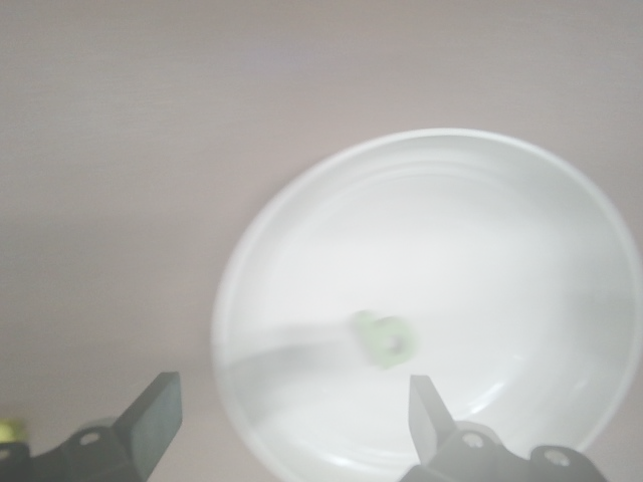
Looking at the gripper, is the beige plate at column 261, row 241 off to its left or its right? left
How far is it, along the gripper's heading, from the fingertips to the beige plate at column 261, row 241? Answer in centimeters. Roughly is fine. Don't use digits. two centimetres
